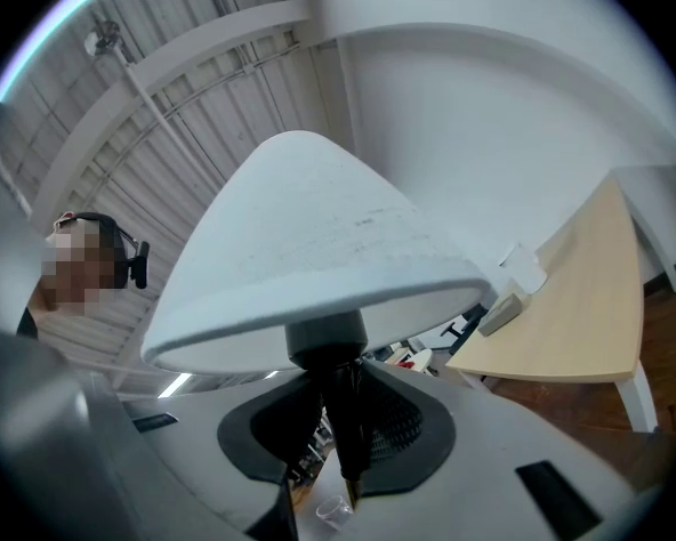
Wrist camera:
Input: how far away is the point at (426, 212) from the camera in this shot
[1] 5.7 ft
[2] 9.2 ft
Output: 1
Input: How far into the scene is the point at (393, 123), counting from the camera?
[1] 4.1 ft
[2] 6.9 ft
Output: 1
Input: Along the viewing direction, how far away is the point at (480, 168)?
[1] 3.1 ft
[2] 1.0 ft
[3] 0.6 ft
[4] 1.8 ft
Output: 1
